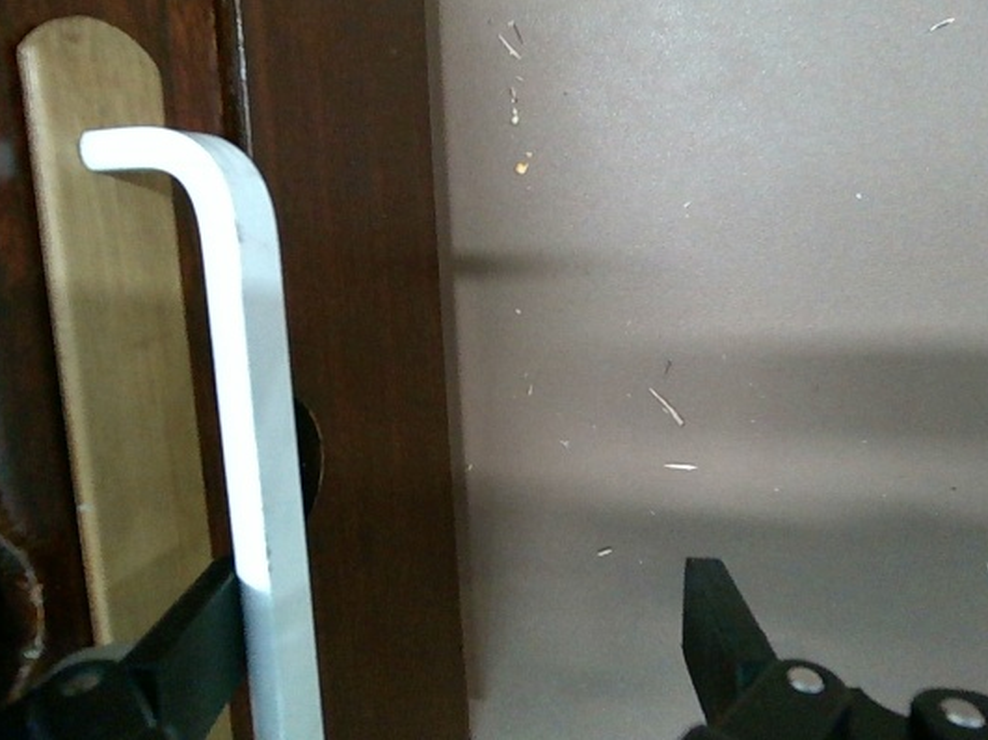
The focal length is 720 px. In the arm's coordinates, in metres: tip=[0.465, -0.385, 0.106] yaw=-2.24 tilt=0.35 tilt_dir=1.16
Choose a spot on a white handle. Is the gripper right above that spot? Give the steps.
White handle: pixel (222, 181)
Where the gripper would land: (593, 415)
Error right in the picture ≈ -0.030 m
Error up in the picture ≈ 0.090 m
Picture right, in the arm's axes = (cos(yaw), sin(yaw)) = (cos(-2.24), sin(-2.24)) = (-0.620, -0.784)
Picture up, in the arm's axes = (-sin(yaw), cos(yaw)) = (0.784, -0.620)
Move = error right · picture right + error up · picture up = -0.030 · (-0.620, -0.784) + 0.090 · (0.784, -0.620) = (0.089, -0.032) m
New position = tip + move = (0.465, -0.385) + (0.089, -0.032) = (0.554, -0.417) m
Length of the move = √(0.089² + (-0.032)²) = 0.095 m
Lined up (within 0.02 m)? 0.095 ≥ 0.02, so no
